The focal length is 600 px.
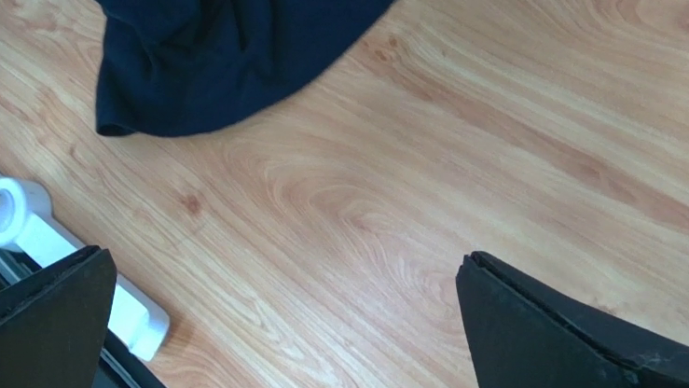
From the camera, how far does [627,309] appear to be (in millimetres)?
321

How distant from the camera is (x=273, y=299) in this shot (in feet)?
1.29

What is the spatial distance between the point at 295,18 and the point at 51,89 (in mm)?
236

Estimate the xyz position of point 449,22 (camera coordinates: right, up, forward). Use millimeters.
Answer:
(64, 105, 376)

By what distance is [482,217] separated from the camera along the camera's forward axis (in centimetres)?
35.3

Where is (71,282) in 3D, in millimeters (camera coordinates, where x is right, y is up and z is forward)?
(-56, -18, 118)

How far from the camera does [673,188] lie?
1.057ft

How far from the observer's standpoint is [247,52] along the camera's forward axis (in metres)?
0.41

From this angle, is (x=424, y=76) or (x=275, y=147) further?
(x=275, y=147)

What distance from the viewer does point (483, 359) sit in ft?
0.43

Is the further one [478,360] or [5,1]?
[5,1]

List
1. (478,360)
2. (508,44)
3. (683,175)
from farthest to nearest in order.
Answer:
(508,44), (683,175), (478,360)

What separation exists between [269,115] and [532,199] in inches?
7.04

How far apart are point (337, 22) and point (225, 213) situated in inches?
5.88

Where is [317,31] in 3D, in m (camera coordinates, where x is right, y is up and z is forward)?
(-0.019, 0.109, 0.401)

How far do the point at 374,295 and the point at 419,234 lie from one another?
0.05m

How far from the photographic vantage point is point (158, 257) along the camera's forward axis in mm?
429

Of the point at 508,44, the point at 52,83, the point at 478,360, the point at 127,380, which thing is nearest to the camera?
the point at 478,360

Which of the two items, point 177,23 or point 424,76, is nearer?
point 424,76

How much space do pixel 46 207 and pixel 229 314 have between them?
7.48 inches

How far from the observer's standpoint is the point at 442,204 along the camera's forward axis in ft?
1.19

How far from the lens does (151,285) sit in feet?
1.41

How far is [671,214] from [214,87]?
28.9 centimetres
